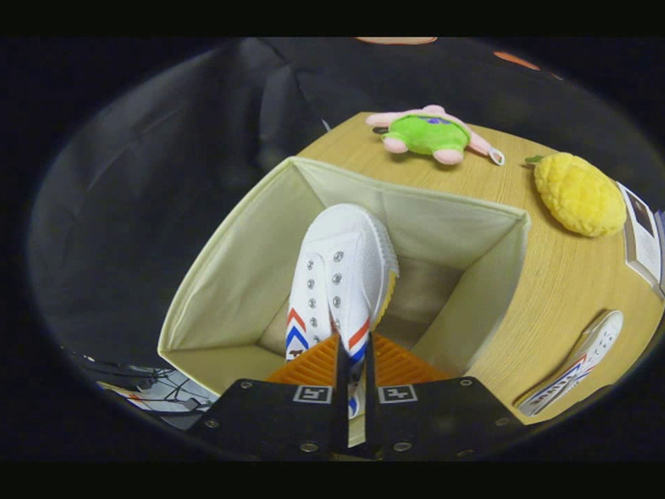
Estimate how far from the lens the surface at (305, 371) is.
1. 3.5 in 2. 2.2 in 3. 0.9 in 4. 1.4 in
1. 3.5 in
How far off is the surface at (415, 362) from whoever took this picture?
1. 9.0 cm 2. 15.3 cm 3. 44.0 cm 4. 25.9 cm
1. 9.0 cm
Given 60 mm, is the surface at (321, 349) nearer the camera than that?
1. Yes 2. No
2. No
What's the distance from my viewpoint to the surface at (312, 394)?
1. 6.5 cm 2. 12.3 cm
1. 6.5 cm
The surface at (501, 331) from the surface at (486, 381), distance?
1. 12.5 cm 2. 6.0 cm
2. 6.0 cm
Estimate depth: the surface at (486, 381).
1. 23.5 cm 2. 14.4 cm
2. 14.4 cm
